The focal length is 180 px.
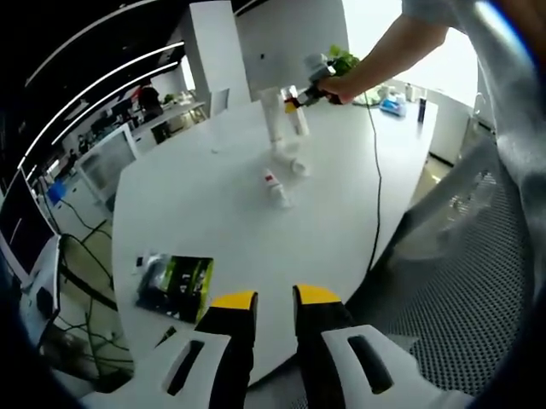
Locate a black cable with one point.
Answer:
(379,201)

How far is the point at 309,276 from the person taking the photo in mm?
234

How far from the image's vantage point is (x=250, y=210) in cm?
34.8

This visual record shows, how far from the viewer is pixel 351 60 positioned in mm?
763

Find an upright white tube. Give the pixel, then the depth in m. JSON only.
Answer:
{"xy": [271, 128], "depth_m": 0.465}

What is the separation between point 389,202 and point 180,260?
15.97 inches

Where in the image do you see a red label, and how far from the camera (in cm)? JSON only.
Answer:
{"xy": [275, 189], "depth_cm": 34.2}

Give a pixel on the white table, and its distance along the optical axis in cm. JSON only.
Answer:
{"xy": [206, 213], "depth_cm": 36.1}

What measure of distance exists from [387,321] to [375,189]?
25.8 centimetres

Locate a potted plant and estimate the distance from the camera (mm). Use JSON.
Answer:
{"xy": [343, 61], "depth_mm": 771}

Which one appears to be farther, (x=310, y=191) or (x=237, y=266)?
(x=310, y=191)

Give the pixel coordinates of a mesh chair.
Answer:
(466, 290)

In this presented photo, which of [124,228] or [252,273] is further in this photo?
[124,228]

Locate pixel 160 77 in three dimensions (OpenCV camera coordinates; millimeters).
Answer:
(-3419, -3768, 3522)

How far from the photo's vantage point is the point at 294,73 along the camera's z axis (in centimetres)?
240.4

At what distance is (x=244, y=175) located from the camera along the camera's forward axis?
17.41 inches

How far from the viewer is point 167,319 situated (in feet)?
0.662

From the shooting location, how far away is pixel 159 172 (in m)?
0.574

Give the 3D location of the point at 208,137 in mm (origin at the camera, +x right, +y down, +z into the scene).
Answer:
(-300, -296, 724)

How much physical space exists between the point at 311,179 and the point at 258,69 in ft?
11.441

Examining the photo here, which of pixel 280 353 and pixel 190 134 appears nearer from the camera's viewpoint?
pixel 280 353

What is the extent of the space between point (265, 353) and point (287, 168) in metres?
0.382

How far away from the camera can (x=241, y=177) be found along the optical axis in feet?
1.433
